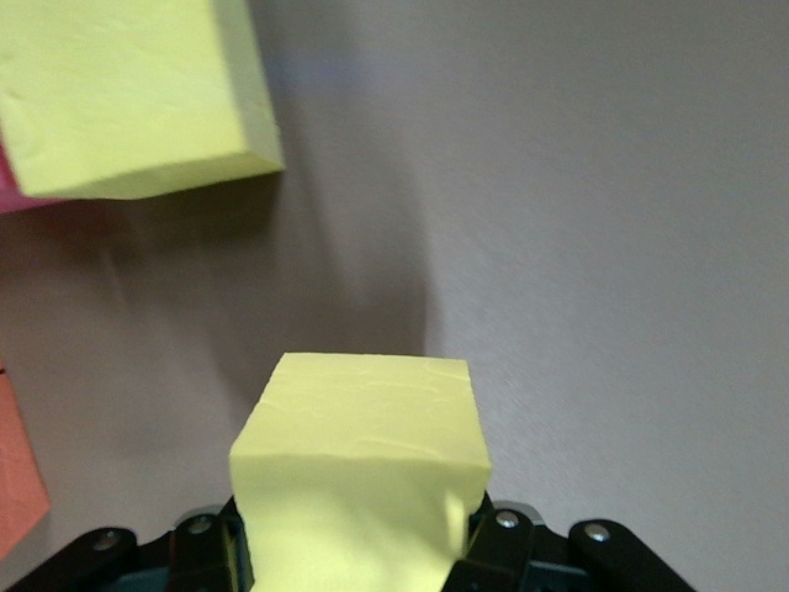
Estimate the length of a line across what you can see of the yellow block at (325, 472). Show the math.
Physical span: about 5.9 cm
Edge pixels: (231, 472), (488, 472)
Span in the image = 488 - 231 = 257 px
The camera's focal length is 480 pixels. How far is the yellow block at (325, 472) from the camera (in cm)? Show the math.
Distance from the camera = focal length * physical span / span in the image = 480 * 5.9 / 257 = 11.0 cm
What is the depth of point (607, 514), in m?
0.22
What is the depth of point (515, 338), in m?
0.20
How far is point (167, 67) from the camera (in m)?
0.12
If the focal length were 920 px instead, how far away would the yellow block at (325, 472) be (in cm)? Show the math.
Distance from the camera = focal length * physical span / span in the image = 920 * 5.9 / 257 = 21.1 cm
